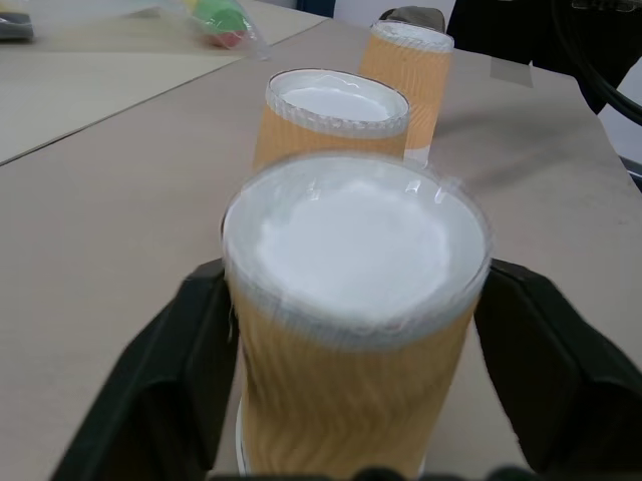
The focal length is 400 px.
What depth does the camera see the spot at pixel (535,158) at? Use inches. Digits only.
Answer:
13.7
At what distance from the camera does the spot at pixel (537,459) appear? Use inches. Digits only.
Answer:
2.8
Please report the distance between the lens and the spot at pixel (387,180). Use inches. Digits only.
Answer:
3.8
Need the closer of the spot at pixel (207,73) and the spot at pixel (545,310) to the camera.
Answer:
spot at pixel (545,310)
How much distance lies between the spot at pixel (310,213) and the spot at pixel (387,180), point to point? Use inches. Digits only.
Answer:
0.9
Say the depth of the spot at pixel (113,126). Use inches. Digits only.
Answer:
10.9
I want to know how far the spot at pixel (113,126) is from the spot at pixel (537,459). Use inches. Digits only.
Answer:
12.0
